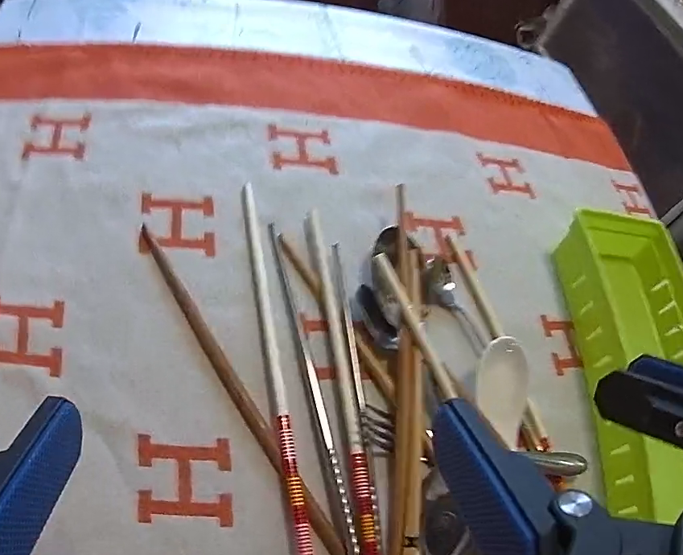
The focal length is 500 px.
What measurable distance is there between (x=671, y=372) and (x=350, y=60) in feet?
1.183

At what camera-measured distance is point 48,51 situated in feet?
1.066

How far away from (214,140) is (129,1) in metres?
0.216

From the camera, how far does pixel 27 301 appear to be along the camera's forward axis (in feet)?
0.760

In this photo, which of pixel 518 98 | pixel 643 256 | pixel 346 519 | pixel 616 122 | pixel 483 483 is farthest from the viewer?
pixel 616 122

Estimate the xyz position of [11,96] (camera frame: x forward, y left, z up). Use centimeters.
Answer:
(29.4, 24.5, 13.8)

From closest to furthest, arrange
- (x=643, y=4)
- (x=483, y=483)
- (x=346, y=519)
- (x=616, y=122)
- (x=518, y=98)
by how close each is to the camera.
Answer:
(x=483, y=483) < (x=346, y=519) < (x=518, y=98) < (x=643, y=4) < (x=616, y=122)

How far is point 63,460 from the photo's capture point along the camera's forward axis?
0.099m

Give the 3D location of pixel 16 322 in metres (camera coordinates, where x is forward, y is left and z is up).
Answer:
(0.224, 0.173, -0.026)

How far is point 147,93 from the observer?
32.9 centimetres

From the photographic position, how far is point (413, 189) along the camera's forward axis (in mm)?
354

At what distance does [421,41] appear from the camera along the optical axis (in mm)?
478

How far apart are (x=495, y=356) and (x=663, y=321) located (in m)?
0.204

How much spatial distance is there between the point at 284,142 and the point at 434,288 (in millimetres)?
145

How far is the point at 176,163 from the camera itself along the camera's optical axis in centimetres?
30.5

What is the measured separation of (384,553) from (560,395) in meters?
0.159

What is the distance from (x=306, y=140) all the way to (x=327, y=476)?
9.01 inches

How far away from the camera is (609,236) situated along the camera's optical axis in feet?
1.191

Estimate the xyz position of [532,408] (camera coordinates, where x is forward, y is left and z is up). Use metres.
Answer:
(0.289, -0.123, -0.082)

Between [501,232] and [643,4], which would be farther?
[643,4]

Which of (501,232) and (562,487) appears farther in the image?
(501,232)

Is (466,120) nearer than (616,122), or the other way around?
(466,120)

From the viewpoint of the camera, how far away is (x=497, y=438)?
4.02 inches
